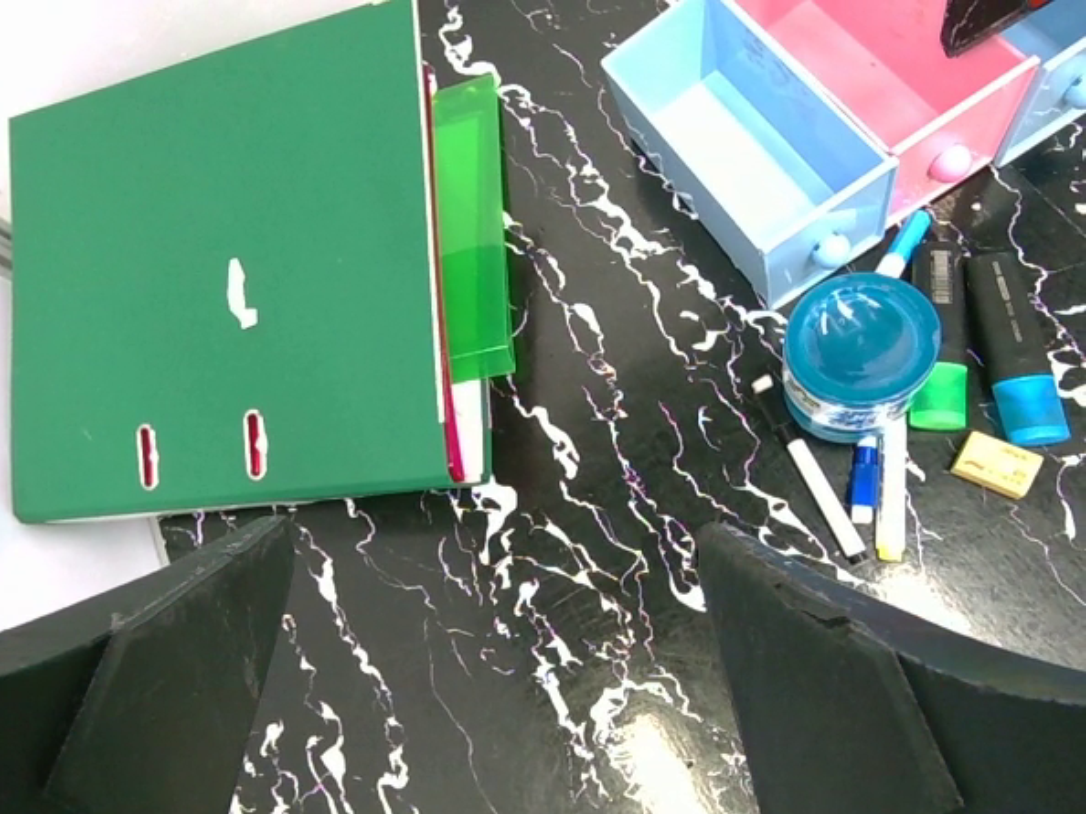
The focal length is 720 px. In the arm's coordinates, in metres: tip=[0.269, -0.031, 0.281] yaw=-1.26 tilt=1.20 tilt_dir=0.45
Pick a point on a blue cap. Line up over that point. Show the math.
Blue cap: pixel (1032, 410)
Where the gripper would land: (661, 622)
Error right in the picture ≈ 0.189 m
Error up in the picture ≈ 0.098 m
Picture right, in the arm's axes = (cos(yaw), sin(yaw)) = (cos(-1.26), sin(-1.26)) = (0.306, -0.952)
Picture up, in the arm's axes = (-sin(yaw), cos(yaw)) = (0.952, 0.306)
Move = error right × picture right + error up × picture up = 0.189 × (0.306, -0.952) + 0.098 × (0.952, 0.306) = (0.151, -0.150) m
New position = tip + move = (0.269, -0.031) + (0.151, -0.150) = (0.420, -0.181) m
Length of the move = √(0.151² + (-0.150)²) = 0.213 m
Lined up to begin with (within 0.02 m)? 0.213 ≥ 0.02, so no
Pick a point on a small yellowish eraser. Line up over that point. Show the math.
Small yellowish eraser: pixel (995, 465)
Where the gripper would land: (661, 622)
Error right in the picture ≈ 0.170 m
Error up in the picture ≈ 0.072 m
Picture right, in the arm's axes = (cos(yaw), sin(yaw)) = (cos(-1.26), sin(-1.26)) = (0.306, -0.952)
Picture up, in the arm's axes = (-sin(yaw), cos(yaw)) = (0.952, 0.306)
Move = error right × picture right + error up × picture up = 0.170 × (0.306, -0.952) + 0.072 × (0.952, 0.306) = (0.121, -0.140) m
New position = tip + move = (0.269, -0.031) + (0.121, -0.140) = (0.390, -0.171) m
Length of the move = √(0.121² + (-0.140)²) = 0.185 m
Lined up to begin with (within 0.02 m)? 0.185 ≥ 0.02, so no
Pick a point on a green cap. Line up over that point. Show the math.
Green cap: pixel (942, 401)
Where the gripper would land: (661, 622)
Error right in the picture ≈ 0.151 m
Error up in the picture ≈ 0.107 m
Picture right, in the arm's axes = (cos(yaw), sin(yaw)) = (cos(-1.26), sin(-1.26)) = (0.306, -0.952)
Picture up, in the arm's axes = (-sin(yaw), cos(yaw)) = (0.952, 0.306)
Move = error right × picture right + error up × picture up = 0.151 × (0.306, -0.952) + 0.107 × (0.952, 0.306) = (0.148, -0.111) m
New position = tip + move = (0.269, -0.031) + (0.148, -0.111) = (0.417, -0.142) m
Length of the move = √(0.148² + (-0.111)²) = 0.185 m
Lined up to begin with (within 0.02 m)? 0.185 ≥ 0.02, so no
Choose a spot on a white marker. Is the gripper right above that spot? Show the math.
White marker: pixel (766, 392)
Where the gripper would land: (661, 622)
Error right in the picture ≈ 0.067 m
Error up in the picture ≈ 0.127 m
Picture right, in the arm's axes = (cos(yaw), sin(yaw)) = (cos(-1.26), sin(-1.26)) = (0.306, -0.952)
Picture up, in the arm's axes = (-sin(yaw), cos(yaw)) = (0.952, 0.306)
Move = error right × picture right + error up × picture up = 0.067 × (0.306, -0.952) + 0.127 × (0.952, 0.306) = (0.141, -0.025) m
New position = tip + move = (0.269, -0.031) + (0.141, -0.025) = (0.410, -0.056) m
Length of the move = √(0.141² + (-0.025)²) = 0.143 m
Lined up (within 0.02 m)? 0.143 ≥ 0.02, so no
